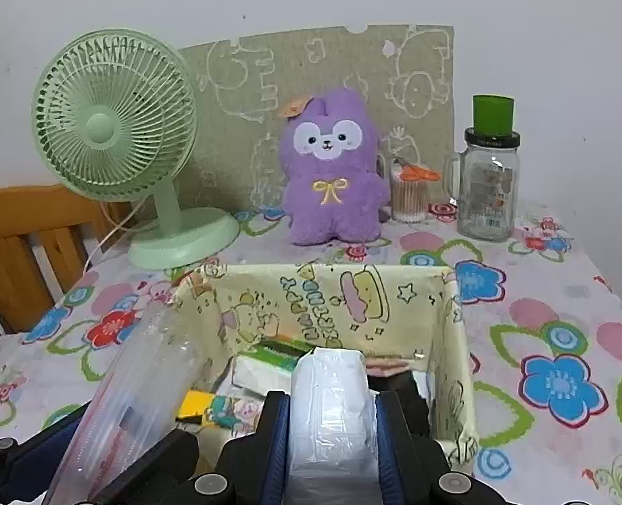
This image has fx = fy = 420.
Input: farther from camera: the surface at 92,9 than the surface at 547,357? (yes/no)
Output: yes
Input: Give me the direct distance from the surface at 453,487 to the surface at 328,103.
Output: ~566 millimeters
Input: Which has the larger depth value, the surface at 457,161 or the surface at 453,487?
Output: the surface at 457,161
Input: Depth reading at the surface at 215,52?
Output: ~579 millimeters
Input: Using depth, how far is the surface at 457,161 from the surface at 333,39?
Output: ~264 millimeters
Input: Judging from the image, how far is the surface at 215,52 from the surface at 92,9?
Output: ~249 millimeters
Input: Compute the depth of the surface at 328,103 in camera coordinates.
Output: ~572 millimeters
